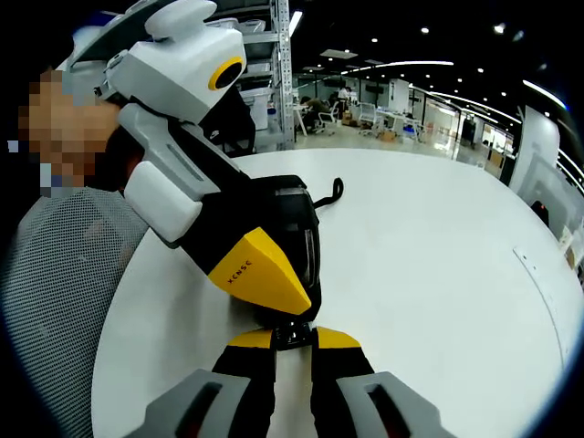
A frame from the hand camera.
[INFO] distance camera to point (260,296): 8 centimetres
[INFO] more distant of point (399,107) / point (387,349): point (399,107)
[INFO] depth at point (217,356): 11 centimetres
